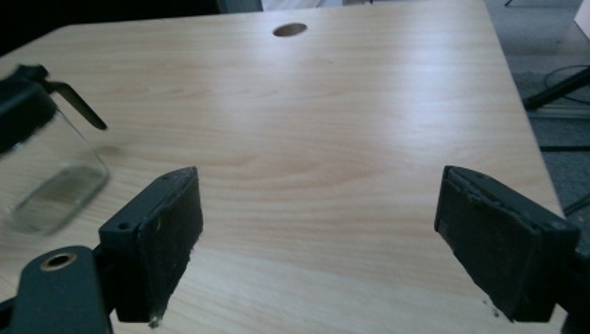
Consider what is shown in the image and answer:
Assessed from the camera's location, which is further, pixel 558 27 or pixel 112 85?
pixel 558 27

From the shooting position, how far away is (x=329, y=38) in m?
0.386

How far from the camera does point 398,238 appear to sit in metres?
0.174

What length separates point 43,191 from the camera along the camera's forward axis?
25.5 cm

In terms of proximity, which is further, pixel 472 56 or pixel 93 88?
pixel 93 88

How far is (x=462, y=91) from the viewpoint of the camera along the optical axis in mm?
263

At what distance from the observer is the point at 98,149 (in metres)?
0.288

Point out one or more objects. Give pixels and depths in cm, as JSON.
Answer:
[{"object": "jar", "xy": [49, 183], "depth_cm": 26.2}]

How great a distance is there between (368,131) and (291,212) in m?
0.096

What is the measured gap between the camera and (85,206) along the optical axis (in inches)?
9.20

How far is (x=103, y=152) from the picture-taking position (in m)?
0.283

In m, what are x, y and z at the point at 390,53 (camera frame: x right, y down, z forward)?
(0.106, -0.125, 0.332)

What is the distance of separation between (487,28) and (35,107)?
0.428 meters

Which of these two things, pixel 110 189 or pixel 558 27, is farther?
pixel 558 27

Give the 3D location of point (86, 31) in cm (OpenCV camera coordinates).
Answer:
(-40.9, -26.7, 59.1)

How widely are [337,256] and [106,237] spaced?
0.132 metres

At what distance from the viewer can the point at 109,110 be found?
0.341m

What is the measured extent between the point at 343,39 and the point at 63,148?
1.092 feet
